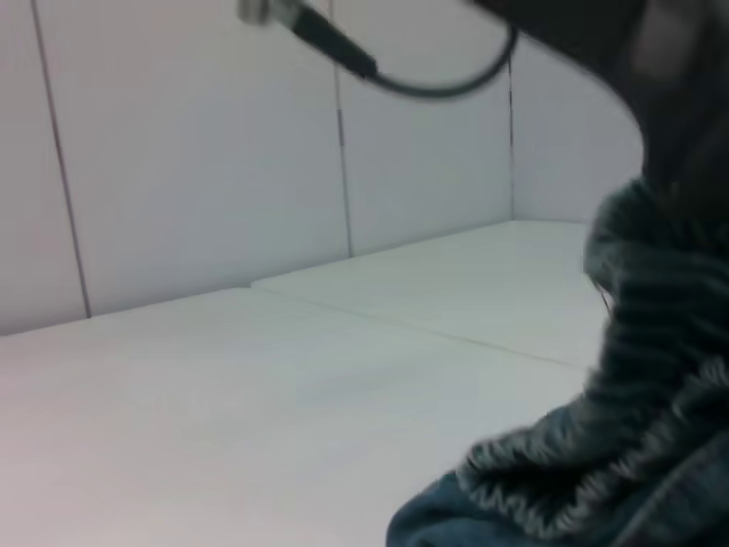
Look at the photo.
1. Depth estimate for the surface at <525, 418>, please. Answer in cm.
44.1
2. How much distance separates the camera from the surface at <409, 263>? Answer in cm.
96.6
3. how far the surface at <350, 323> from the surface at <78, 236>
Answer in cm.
32.1
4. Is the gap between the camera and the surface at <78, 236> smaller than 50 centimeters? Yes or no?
No.
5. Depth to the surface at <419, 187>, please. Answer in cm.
108.8
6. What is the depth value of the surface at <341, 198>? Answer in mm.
985
